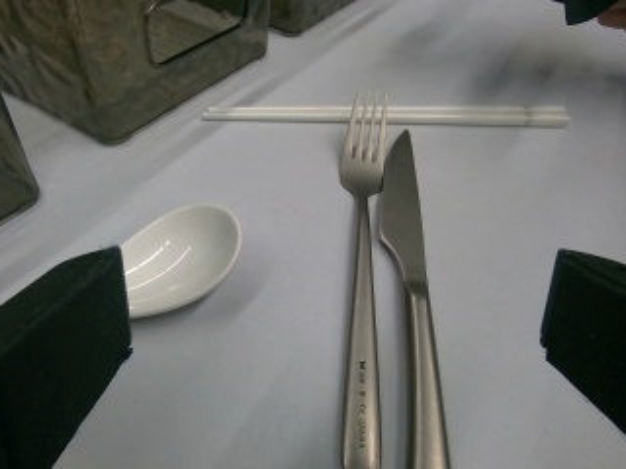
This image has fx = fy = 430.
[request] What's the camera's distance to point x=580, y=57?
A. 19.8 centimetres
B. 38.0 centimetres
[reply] B
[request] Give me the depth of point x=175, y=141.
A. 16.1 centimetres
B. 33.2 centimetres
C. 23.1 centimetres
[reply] C
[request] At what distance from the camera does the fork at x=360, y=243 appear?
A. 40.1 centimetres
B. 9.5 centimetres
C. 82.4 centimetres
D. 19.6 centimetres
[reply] D
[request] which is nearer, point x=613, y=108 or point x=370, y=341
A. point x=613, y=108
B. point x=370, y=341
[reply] B
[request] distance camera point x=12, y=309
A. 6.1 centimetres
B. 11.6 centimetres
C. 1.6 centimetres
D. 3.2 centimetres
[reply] A
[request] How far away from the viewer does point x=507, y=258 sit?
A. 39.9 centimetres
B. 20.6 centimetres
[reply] B
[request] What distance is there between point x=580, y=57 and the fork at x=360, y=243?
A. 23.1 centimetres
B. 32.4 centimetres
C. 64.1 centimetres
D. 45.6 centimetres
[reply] B
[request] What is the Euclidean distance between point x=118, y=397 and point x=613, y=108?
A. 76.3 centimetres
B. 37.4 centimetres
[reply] B
